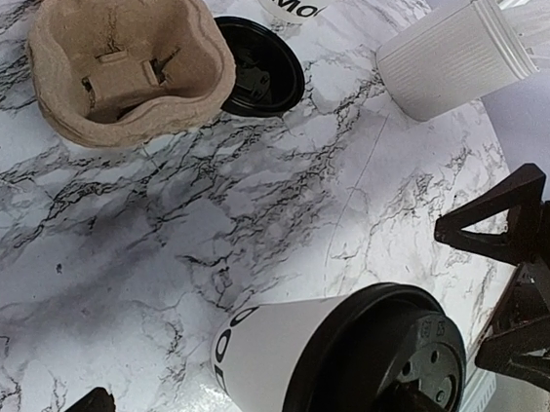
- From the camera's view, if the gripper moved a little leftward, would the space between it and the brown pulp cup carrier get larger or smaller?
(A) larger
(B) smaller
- B
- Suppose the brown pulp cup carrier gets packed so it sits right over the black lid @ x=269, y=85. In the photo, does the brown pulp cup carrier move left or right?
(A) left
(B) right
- B
